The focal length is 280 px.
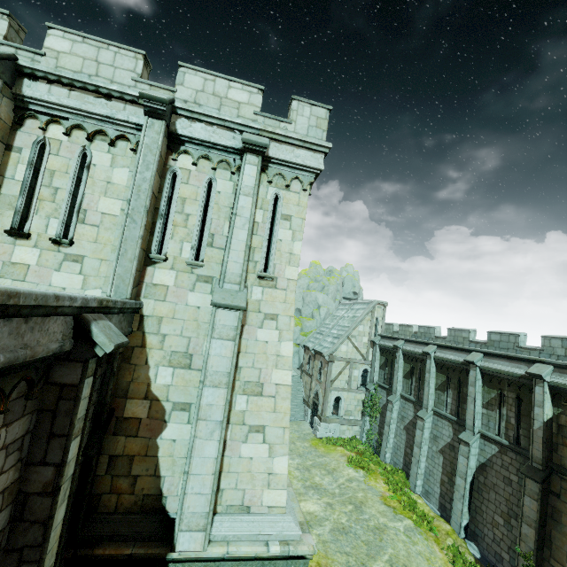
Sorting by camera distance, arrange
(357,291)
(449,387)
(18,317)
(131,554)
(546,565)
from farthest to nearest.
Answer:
(357,291) → (449,387) → (546,565) → (131,554) → (18,317)

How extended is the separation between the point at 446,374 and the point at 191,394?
18.3 meters

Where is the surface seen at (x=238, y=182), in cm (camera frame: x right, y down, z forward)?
(-122, -275, 776)

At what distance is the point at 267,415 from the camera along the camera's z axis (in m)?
7.45

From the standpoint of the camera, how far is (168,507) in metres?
6.64

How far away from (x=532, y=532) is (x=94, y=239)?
2026 centimetres

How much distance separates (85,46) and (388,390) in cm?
2763

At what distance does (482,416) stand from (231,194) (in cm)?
1827

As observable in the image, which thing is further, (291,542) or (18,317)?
(291,542)

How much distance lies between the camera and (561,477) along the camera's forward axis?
40.1ft

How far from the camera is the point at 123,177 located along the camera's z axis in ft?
24.6

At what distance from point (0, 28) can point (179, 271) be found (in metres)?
7.32

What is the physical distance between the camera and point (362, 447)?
81.3ft

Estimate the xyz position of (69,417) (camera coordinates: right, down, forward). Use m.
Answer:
(-3.15, 1.97, 4.17)

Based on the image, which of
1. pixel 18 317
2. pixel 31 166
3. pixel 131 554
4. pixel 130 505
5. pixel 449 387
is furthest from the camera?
pixel 449 387

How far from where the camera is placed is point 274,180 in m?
8.34

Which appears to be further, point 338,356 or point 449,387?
point 338,356

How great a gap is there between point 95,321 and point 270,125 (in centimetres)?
690

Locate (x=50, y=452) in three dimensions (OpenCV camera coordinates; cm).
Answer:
(-334, 243, 407)

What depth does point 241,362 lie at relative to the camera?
752 cm

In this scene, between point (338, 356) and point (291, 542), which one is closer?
point (291, 542)

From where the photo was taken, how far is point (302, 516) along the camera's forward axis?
25.4ft

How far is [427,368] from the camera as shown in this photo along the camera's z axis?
20391 mm
